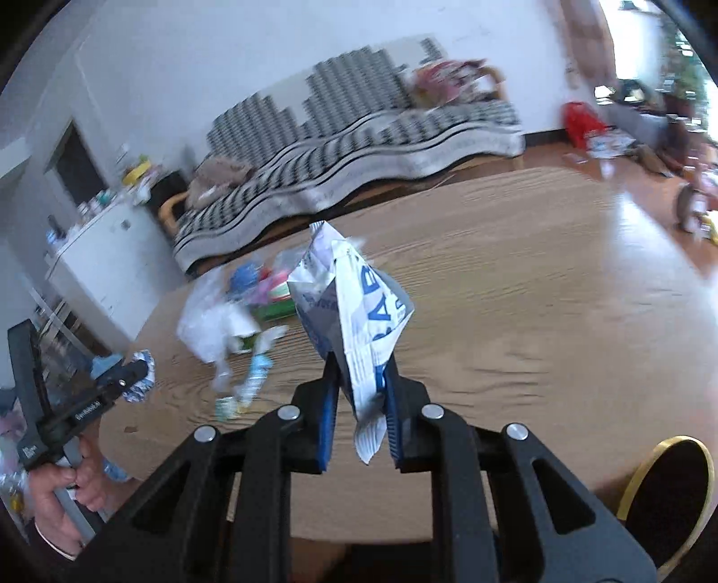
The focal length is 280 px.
Depth to the small pale packet seen at (251, 381), please. (Unit: inches)
11.7 inches
How far away from the viewer does the spot at pixel (203, 195) sit? (Unit: inches)
47.6 inches
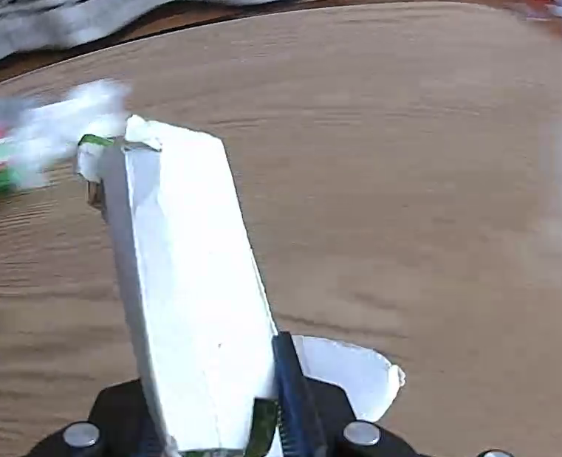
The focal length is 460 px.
Depth to the flattened white carton seen at (190, 273), please. (Unit: inches)
3.9 inches
How far away from the viewer does the spot at pixel (127, 413) sit? (Unit: inches)
3.2 inches
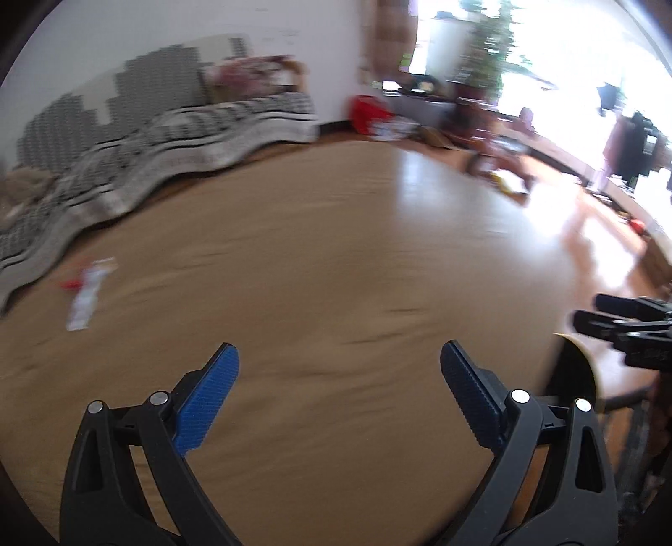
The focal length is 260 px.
Depth to the checked black-and-white cover seen at (167, 139), please. (Unit: inches)
25.6 inches
How far away from the viewer does the tan table seen at (315, 273) sit? (Unit: inches)
9.7 inches
